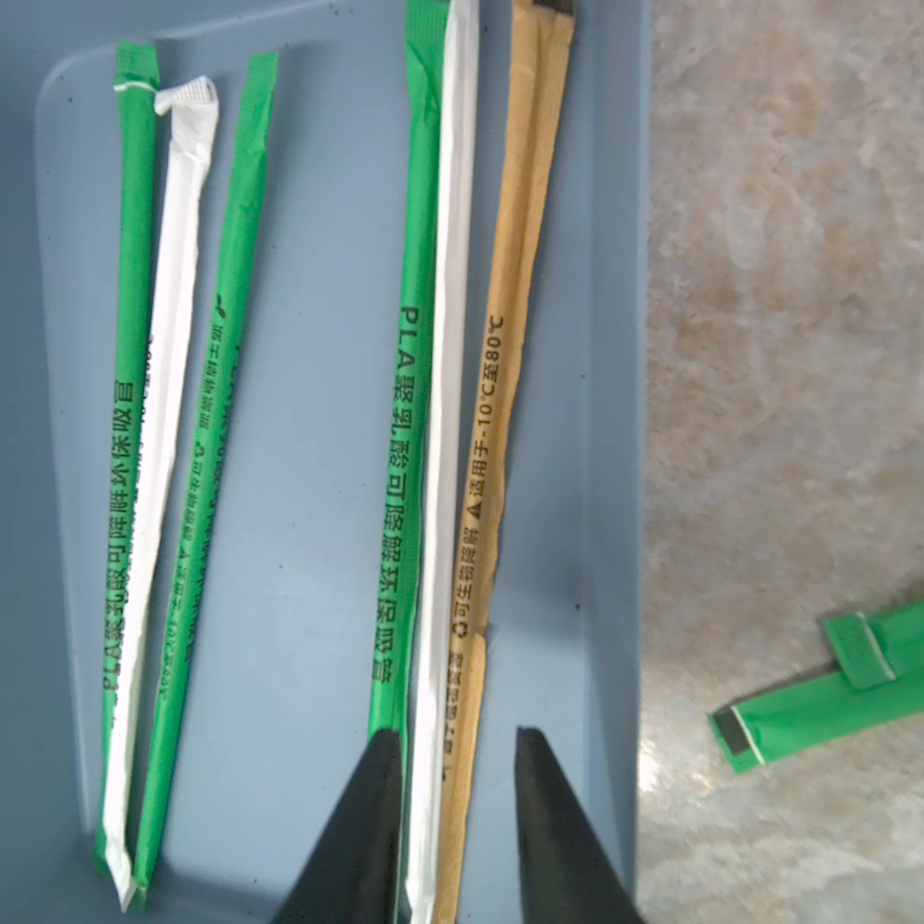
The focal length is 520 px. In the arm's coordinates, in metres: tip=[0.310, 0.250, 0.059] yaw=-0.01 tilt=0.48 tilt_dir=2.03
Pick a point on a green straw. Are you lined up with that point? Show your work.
Green straw: at (138, 78)
Going straight down, the gripper lands at: (512, 660)
Gap right in the picture: about -0.100 m
Gap up in the picture: about 0.145 m
Picture right, in the arm's axes = (cos(yaw), sin(yaw)) = (cos(-0.01), sin(-0.01)) = (1.000, -0.010)
Picture up, in the arm's axes = (-sin(yaw), cos(yaw)) = (0.010, 1.000)
Move = gap right * picture right + gap up * picture up = -0.100 * (1.000, -0.010) + 0.145 * (0.010, 1.000) = (-0.099, 0.146) m
Target = tip + move = (0.310, 0.250) + (-0.099, 0.146) = (0.211, 0.396) m
Length of the move = sqrt((-0.099)^2 + 0.146^2) = 0.176 m
Lined up (within 0.02 m)? 0.176 >= 0.02, so no
